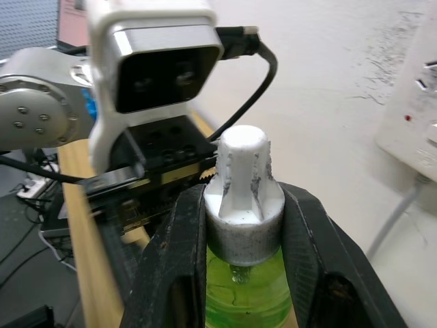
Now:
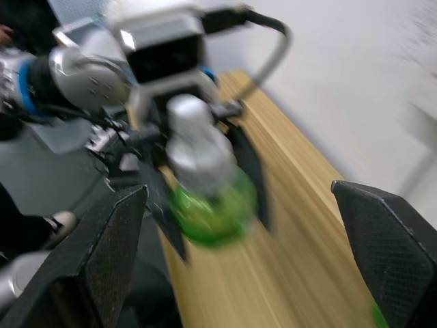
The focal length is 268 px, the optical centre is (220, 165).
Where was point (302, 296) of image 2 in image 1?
out of view
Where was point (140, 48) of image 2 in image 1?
moved
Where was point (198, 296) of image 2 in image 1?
out of view
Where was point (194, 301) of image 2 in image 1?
out of view
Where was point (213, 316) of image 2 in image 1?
out of view
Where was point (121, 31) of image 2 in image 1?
moved
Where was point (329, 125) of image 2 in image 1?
[291, 169]
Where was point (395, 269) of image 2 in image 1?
on the gripper
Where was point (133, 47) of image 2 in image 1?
moved
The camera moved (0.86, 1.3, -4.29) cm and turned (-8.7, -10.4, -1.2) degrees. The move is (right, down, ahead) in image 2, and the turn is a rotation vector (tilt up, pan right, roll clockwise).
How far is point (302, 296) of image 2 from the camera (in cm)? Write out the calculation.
In image 1: out of view, so can't triangulate
Depth by eye: about 30.0 cm
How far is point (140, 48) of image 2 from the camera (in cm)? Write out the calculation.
In image 1: it moved, so can't triangulate
Depth by eye: about 13.5 cm
